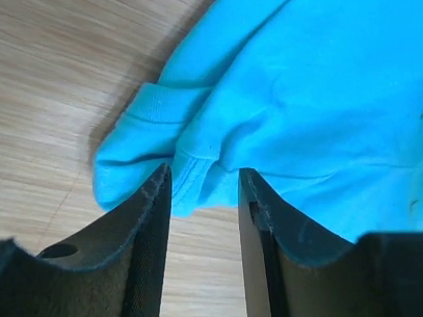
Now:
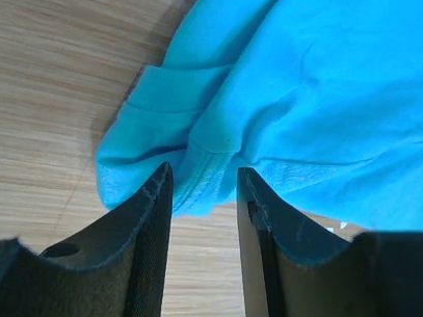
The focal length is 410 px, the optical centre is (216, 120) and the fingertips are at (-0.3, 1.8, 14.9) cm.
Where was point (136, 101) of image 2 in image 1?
[133, 111]
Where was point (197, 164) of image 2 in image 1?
[183, 168]
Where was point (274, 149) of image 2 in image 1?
[247, 161]
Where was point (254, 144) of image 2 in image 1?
[229, 155]
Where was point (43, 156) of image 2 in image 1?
[46, 158]
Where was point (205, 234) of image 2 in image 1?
[179, 241]
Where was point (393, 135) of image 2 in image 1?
[346, 156]
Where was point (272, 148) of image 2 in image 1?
[245, 160]
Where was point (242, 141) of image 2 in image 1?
[220, 151]
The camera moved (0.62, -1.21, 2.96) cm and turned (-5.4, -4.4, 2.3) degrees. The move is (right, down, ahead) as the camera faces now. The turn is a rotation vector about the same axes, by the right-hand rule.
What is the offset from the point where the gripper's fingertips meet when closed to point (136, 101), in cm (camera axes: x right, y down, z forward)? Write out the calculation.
Match in image 1: (133, 111)
Lens distortion: small
Corrected for the turn = (133, 111) rotated by (5.4, 4.4, -2.3) degrees = (164, 75)
Shift in x = 164 - 136 = 28 px
Pixels from centre = 164 - 216 = -52 px
Depth = (focal length * move right - pixels from centre * move ahead) / shift = (410 * 0.62 - (-52) * 2.96) / 28 = (254.2 - (-153.92)) / 28 = 408.12 / 28 = 14.6 cm
Right of the camera = (x - centre x) * depth / focal length = (136 - 216) * 14.6 / 410 = -2.8 cm
Down from the camera = (y - centre y) * depth / focal length = (101 - 120) * 14.6 / 410 = -0.7 cm
Offset = (right, down, depth) - fingertips = (-2.8, -0.7, 14.6) - (-0.3, 1.8, 14.9) = (-2.5, -2.5, -0.3) cm
Between the fingers? no
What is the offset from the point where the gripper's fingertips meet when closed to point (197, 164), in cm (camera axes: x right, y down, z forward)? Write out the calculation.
Match in image 1: (183, 168)
Lens distortion: small
Corrected for the turn = (183, 168) rotated by (5.4, 4.4, -2.3) degrees = (216, 130)
Shift in y = 130 - 164 = -34 px
Pixels from centre = 130 - 120 = 10 px
Depth = (focal length * move down - pixels from centre * move ahead) / shift = (410 * (-1.21) - 10 * 2.96) / (-34) = (-496.1 - 29.6) / (-34) = -525.7 / (-34) = 15.5 cm
Right of the camera = (x - centre x) * depth / focal length = (197 - 216) * 15.5 / 410 = -0.7 cm
Down from the camera = (y - centre y) * depth / focal length = (164 - 120) * 15.5 / 410 = 1.7 cm
Offset = (right, down, depth) - fingertips = (-0.7, 1.7, 15.5) - (-0.3, 1.8, 14.9) = (-0.4, -0.1, 0.6) cm
Between the fingers? maybe
